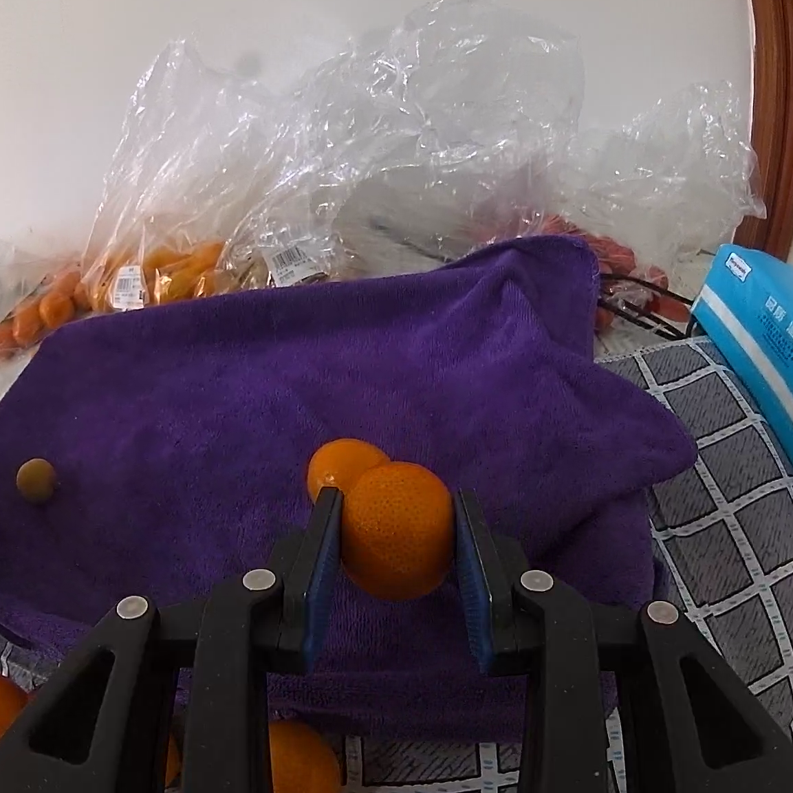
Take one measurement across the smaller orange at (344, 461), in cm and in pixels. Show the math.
Actual span ~ 2.8 cm
Endpoints: (307, 489), (369, 444)
Apparent span = sqrt((369 - 307)**2 + (489 - 444)**2) = 77 px
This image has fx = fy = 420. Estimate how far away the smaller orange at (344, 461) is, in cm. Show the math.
Depth = focal length * actual span / apparent span = 420 * 2.8 / 77 = 15.3 cm
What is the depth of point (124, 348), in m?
0.242
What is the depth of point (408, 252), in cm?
26.6
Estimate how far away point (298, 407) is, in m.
0.206
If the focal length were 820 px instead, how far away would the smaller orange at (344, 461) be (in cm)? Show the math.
Depth = focal length * actual span / apparent span = 820 * 2.8 / 77 = 29.8 cm
